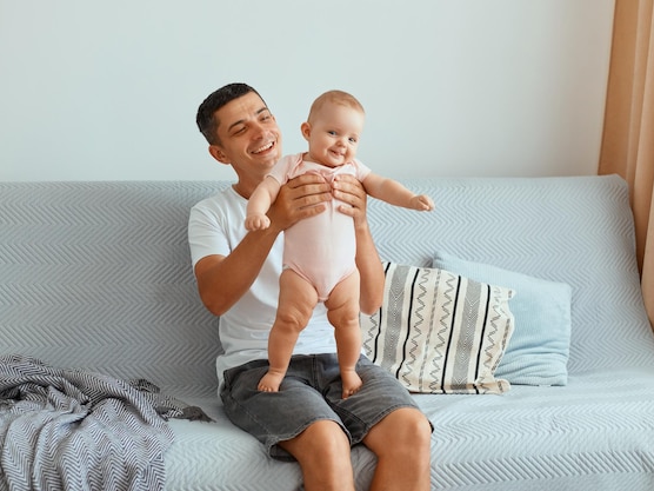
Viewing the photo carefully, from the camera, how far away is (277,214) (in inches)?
69.1

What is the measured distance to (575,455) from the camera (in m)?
1.84

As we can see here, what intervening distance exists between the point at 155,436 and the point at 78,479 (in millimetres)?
183

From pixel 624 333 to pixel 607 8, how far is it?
1010 millimetres

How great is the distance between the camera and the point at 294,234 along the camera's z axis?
1.75 m

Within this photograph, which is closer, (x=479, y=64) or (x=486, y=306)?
(x=486, y=306)

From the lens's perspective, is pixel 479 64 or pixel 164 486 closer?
pixel 164 486

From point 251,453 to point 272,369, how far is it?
17 cm

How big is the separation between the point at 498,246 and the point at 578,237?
0.23 meters

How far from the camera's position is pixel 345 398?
1834mm

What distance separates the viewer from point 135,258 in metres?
2.23

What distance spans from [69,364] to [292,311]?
2.34 ft

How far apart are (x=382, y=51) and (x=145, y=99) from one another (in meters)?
0.69

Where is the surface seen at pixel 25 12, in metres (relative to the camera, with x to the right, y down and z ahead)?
(-0.79, -0.61, 2.40)

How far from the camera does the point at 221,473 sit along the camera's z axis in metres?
1.69

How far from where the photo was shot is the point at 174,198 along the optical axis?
7.52 feet

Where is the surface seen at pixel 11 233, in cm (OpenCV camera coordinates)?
(-76, -3, 221)

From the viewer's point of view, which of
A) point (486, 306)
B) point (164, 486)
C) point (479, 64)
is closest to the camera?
point (164, 486)

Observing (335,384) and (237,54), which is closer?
(335,384)

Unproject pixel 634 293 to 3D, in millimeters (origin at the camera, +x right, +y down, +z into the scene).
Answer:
(818, 128, 2448)

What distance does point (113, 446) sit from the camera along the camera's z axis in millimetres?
1676

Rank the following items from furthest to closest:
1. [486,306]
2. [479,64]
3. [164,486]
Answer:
[479,64], [486,306], [164,486]

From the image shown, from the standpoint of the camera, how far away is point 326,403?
1.83m
